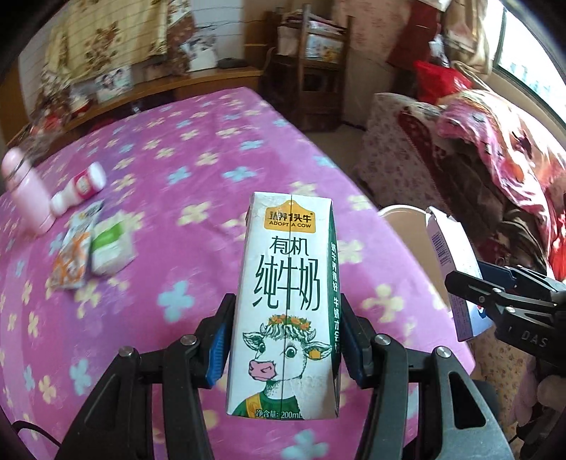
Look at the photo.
Input: Width across the milk carton seen at (286, 304), please.
Output: 46 mm
Input: In this picture, how far from the camera is the bench seen at (198, 141)?
Output: 359 mm
